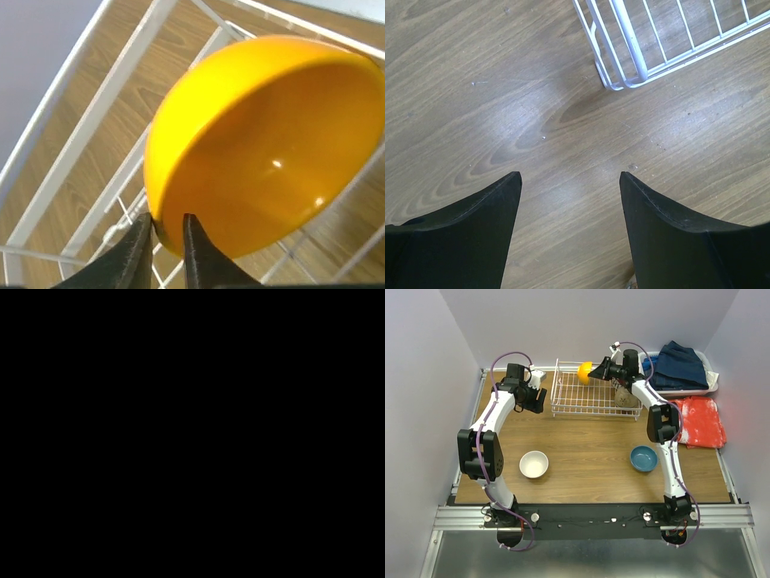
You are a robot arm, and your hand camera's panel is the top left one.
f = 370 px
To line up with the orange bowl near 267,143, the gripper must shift right.
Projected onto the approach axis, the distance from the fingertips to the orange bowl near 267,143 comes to 5.8 cm.
